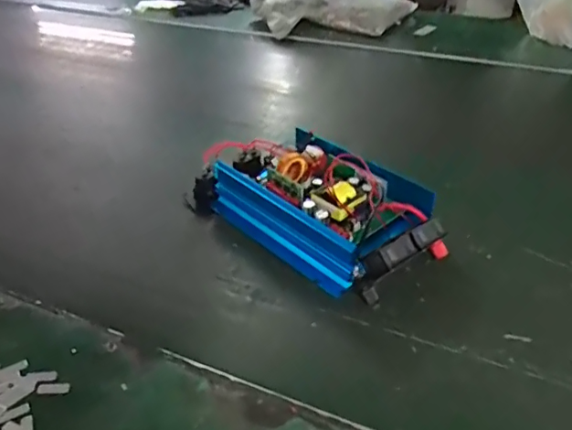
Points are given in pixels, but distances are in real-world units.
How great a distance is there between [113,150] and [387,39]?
2.006ft

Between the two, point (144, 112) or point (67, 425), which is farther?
point (144, 112)

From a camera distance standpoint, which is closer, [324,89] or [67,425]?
[67,425]

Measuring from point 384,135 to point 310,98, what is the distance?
18.7 cm

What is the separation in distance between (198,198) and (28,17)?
60.3 centimetres

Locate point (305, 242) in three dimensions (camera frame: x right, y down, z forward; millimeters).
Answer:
(21, 30, 551)

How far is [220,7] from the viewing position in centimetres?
117.7

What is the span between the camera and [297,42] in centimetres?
105.6

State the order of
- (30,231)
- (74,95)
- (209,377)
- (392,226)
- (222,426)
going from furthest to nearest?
(30,231)
(74,95)
(392,226)
(209,377)
(222,426)

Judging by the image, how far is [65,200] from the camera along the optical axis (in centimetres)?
104.5

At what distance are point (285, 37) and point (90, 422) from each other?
84.1 cm

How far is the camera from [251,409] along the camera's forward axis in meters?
0.400

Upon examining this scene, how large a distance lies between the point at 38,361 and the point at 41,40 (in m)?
0.768

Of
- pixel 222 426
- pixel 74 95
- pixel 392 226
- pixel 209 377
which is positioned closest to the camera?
pixel 222 426

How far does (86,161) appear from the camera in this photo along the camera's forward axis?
106.4 cm

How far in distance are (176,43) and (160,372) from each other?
73.4 centimetres

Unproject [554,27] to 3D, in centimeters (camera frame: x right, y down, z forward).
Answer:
(50.3, -35.1, 97.7)

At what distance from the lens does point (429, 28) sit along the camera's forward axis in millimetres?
1086

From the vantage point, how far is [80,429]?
389 mm

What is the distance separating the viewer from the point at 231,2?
116.4cm

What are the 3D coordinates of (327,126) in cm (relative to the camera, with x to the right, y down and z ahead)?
(9.1, -19.2, 113.3)

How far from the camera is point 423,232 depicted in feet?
1.627

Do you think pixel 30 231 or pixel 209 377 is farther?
pixel 30 231
